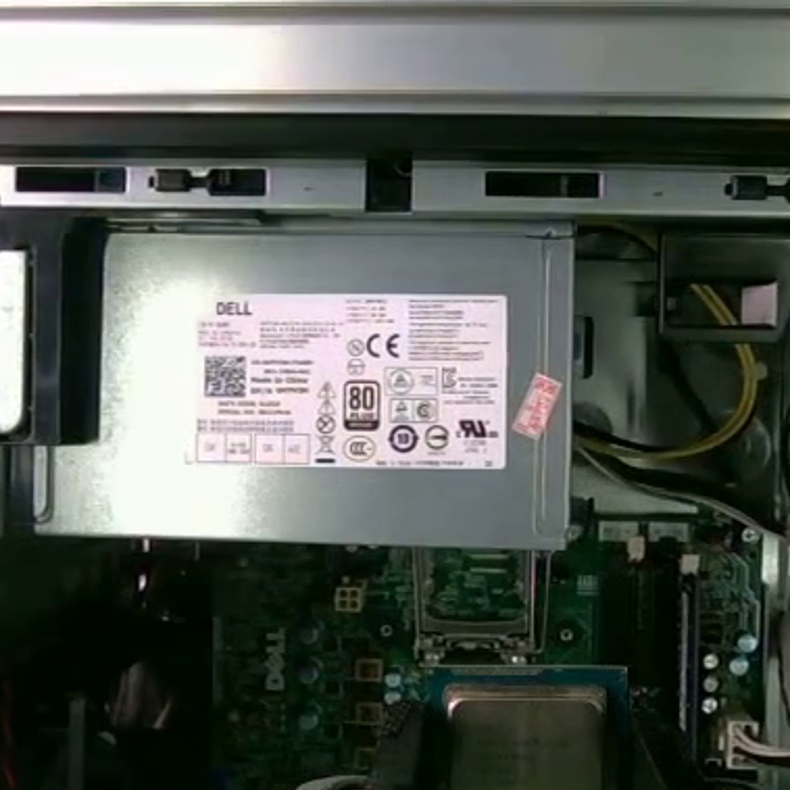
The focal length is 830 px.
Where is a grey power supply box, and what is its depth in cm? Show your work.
Position in the image: (351, 380)
Endpoints: (100, 374), (565, 386)
Size in the image = sqrt((565 - 100)^2 + (386 - 374)^2) = 465 px
True size ≈ 11.5 cm
Distance from the camera = focal length * true size / size in the image = 830 * 11.5 / 465 = 20.5 cm
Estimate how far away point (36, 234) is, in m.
0.195
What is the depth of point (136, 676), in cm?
26.5
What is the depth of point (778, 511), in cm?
34.6
